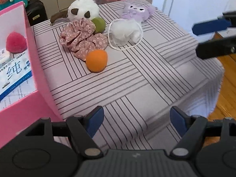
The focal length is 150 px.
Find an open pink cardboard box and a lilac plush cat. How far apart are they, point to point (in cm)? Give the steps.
Open pink cardboard box: at (32, 62), depth ~ 15.9 cm
Lilac plush cat: at (137, 11), depth ~ 38.7 cm
Difference in the image plane ~ 20.8 cm
Depth difference = 38.7 - 15.9 = 22.8 cm
Straight-line distance = sqrt(difference in the image plane**2 + depth difference**2) = sqrt(20.8**2 + 22.8**2) = 30.9 cm
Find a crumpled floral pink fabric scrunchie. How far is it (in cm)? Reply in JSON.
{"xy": [83, 38], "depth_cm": 29.7}
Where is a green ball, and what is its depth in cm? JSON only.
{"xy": [99, 24], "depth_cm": 34.0}
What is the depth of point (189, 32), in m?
1.132
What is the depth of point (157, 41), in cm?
37.1
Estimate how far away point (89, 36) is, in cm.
32.3
